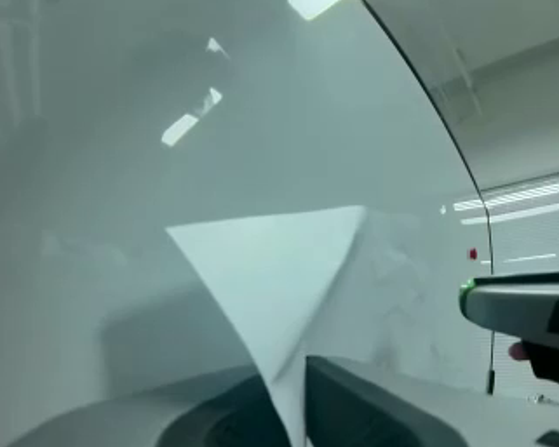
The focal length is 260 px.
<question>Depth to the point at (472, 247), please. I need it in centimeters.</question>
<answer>Close to 51.8 cm.</answer>
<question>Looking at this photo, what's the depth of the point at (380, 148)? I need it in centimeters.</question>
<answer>Close to 25.3 cm.</answer>
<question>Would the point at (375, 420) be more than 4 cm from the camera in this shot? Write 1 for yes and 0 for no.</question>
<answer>1</answer>
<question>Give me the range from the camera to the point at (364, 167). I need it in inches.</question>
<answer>Estimated at 8.8 in.</answer>
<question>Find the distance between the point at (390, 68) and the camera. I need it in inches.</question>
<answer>Roughly 13.1 in from the viewpoint.</answer>
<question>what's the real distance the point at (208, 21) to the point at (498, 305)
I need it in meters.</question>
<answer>It's about 0.240 m.</answer>
